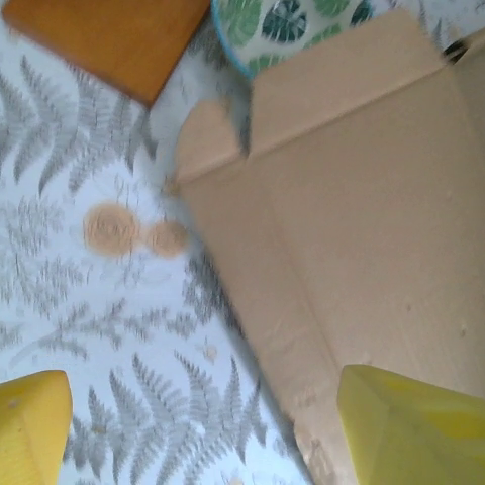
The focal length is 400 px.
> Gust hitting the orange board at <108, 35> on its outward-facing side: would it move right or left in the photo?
right
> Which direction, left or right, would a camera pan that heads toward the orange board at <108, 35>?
left
